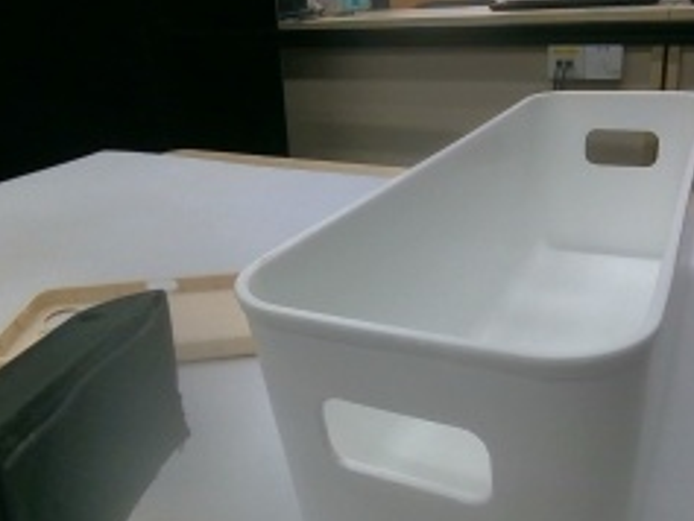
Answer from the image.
Please report the distance between the lens and pixel <493, 428>. Tell me briefly.
Maybe 4.9 inches.
Along the viewing direction, how far away is the case located at <212, 323>? Tell me briefly.
Looks like 13.8 inches.
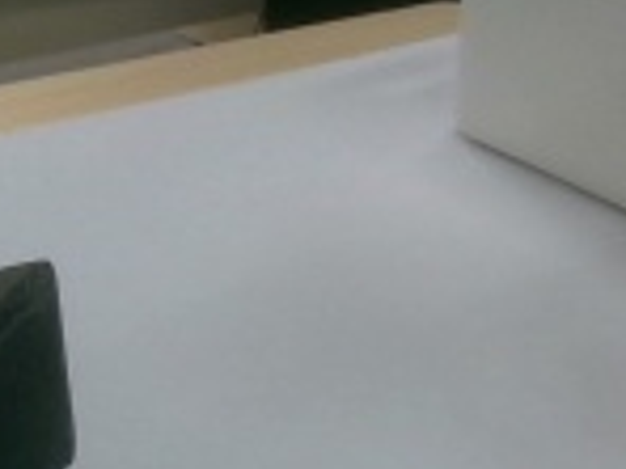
Please report the distance between the lens and the bin located at <619, 57>. Tell me briefly.
Maybe 13.5 inches.
Along the viewing direction, how far away is pixel <513, 399>? Tell me briefly.
Looks like 10.7 inches.
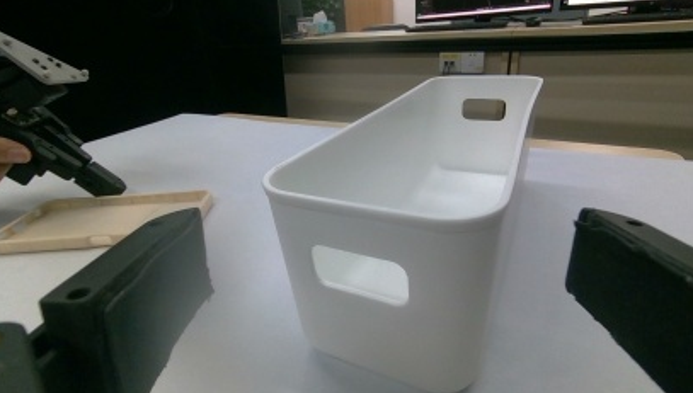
Please report the distance between the lens and the case located at <94, 216>. Tell me briefly.
Maybe 14.0 inches.
Along the viewing direction, how far away is the bin located at <418, 222>? Tell me briefly.
Looks like 4.6 inches.
